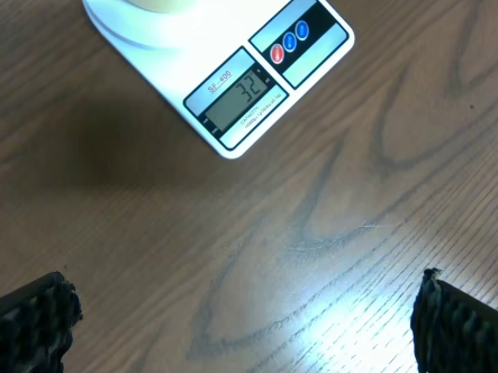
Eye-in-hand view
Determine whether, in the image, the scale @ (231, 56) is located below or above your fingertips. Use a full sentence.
In the image, the scale @ (231, 56) is above the fingertips.
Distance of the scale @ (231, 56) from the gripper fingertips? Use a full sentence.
The distance from the fingertips to the scale is 23.3 cm.
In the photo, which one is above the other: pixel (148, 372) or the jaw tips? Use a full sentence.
In the photo, the jaw tips are above pixel (148, 372).
